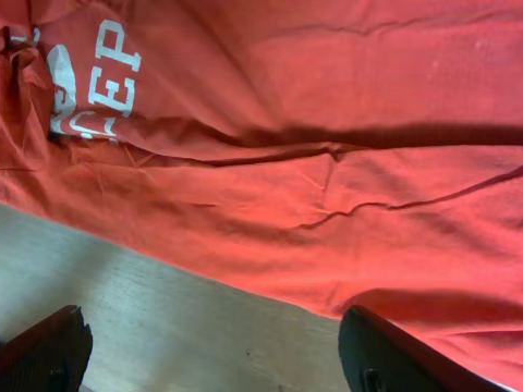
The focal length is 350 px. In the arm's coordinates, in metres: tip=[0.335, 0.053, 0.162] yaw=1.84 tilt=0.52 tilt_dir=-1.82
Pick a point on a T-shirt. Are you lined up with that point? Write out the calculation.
T-shirt: pixel (301, 145)
Where the gripper would land: (325, 206)
Offset right in the picture ≈ -0.018 m
Offset up in the picture ≈ 0.042 m
Picture right, in the arm's axes = (cos(yaw), sin(yaw)) = (cos(1.84), sin(1.84)) = (-0.266, 0.964)
Picture up, in the arm's axes = (-sin(yaw), cos(yaw)) = (-0.964, -0.266)
Move = offset right · picture right + offset up · picture up = -0.018 · (-0.266, 0.964) + 0.042 · (-0.964, -0.266) = (-0.036, -0.029) m
New position = tip + move = (0.335, 0.053) + (-0.036, -0.029) = (0.299, 0.024) m
Length of the move = √((-0.036)² + (-0.029)²) = 0.046 m
Lined up (within 0.02 m)? 0.046 ≥ 0.02, so no
